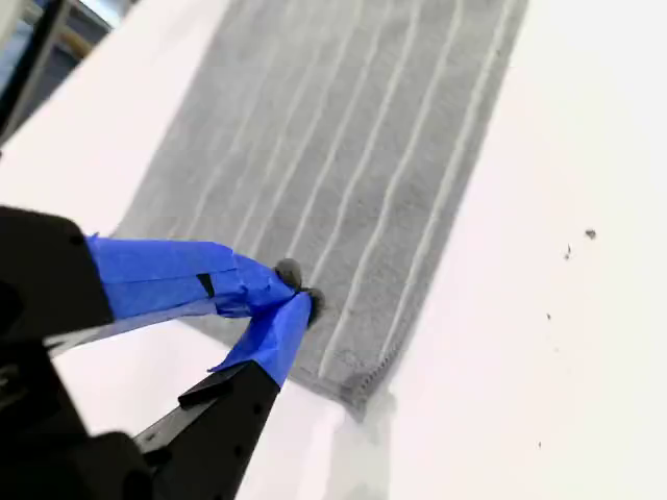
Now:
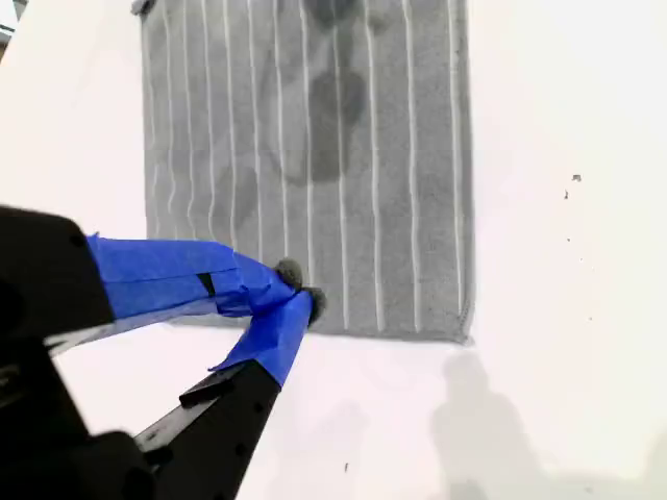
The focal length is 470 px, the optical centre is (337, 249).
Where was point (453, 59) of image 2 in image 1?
[490, 59]
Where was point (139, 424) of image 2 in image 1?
hidden
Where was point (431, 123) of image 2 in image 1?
[439, 126]
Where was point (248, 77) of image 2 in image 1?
[285, 53]
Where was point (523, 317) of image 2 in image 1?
[453, 391]
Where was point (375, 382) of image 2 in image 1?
hidden
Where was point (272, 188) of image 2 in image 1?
[255, 164]
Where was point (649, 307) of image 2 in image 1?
[634, 438]
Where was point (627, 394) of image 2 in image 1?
out of view
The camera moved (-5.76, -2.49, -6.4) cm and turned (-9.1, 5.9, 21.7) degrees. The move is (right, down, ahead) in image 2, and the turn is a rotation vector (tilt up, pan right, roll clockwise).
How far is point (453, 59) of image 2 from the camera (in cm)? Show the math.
Match in image 1: (490, 59)
Lens distortion: small
Corrected for the turn = (490, 59) rotated by (9.1, -5.9, -21.7) degrees = (350, -67)
Shift in y = -67 - 59 = -126 px
Pixels from centre = -67 - 249 = -316 px
Depth = (focal length · move down - pixels from centre · move ahead) / shift = (470 · (-2.49) - (-316) · (-6.4)) / (-126) = (-1170.3 - 2022.4) / (-126) = -3192.7 / (-126) = 25.3 cm
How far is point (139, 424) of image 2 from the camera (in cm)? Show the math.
Match in image 1: hidden, so can't triangulate
Depth ≈ 40.3 cm
